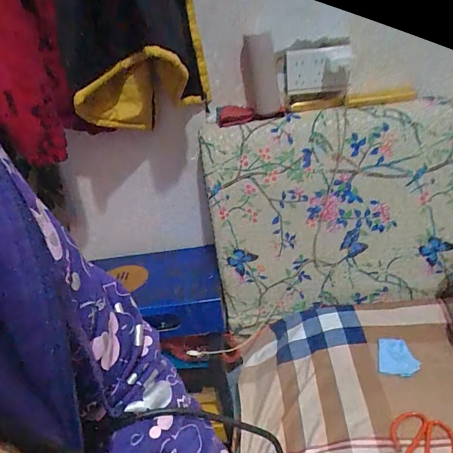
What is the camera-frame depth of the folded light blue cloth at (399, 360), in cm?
78.4
